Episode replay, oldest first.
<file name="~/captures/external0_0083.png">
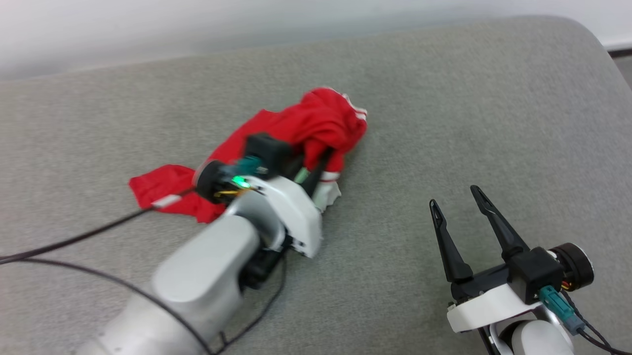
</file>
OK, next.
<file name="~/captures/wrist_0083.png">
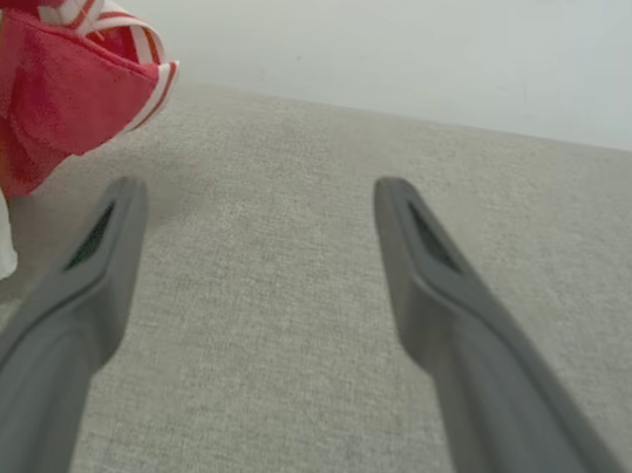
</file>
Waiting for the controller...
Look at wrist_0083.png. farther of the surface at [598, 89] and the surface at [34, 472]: the surface at [598, 89]
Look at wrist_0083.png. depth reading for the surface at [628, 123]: 61cm
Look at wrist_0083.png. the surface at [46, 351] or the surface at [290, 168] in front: the surface at [46, 351]
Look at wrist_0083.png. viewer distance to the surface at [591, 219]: 35cm
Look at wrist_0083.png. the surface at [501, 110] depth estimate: 61cm
